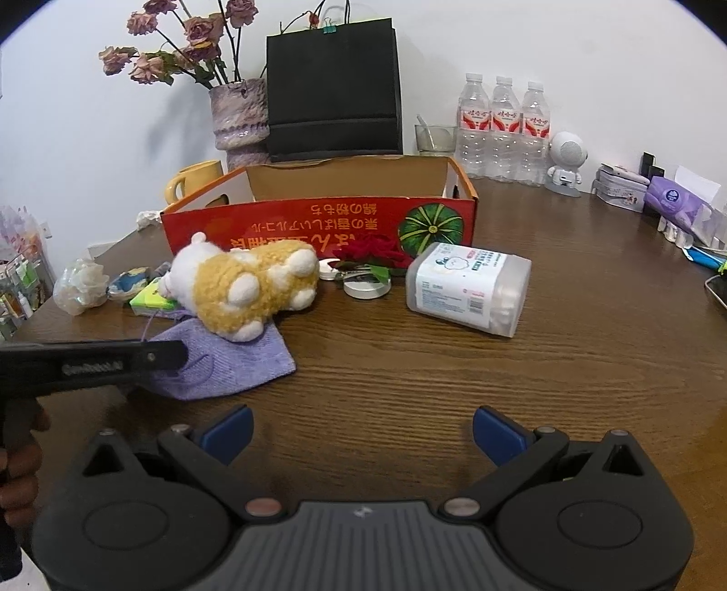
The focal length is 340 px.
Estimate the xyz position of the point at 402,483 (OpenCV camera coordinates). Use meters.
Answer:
(0.018, 0.076, 0.154)

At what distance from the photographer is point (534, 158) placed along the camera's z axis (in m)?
0.562

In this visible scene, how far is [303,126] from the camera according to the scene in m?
0.555

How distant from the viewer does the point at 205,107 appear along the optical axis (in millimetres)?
649

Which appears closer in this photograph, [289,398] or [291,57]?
[289,398]

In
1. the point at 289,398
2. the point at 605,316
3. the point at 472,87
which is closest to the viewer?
the point at 289,398

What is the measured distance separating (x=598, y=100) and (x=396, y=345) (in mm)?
727

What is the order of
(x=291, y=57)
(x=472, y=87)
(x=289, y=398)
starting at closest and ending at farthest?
(x=289, y=398), (x=291, y=57), (x=472, y=87)

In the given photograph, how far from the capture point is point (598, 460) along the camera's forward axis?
6.4 centimetres

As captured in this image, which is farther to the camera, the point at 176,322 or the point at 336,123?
the point at 336,123

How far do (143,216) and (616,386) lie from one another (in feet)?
2.384

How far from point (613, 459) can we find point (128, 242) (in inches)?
26.01

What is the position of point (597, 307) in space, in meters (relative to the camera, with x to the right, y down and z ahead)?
(0.213, -0.019, 0.256)

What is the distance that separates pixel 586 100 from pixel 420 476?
77.9 centimetres

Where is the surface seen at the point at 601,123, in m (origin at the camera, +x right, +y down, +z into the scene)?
(0.512, -0.443, 0.496)

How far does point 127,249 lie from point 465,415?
0.548m

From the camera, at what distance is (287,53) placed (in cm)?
46.8

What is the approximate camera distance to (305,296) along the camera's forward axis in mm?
253

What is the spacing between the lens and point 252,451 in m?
0.171

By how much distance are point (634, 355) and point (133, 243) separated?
0.681 metres

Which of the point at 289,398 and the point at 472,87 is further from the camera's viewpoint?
the point at 472,87

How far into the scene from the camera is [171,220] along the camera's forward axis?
309 mm

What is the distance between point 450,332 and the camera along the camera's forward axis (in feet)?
0.786
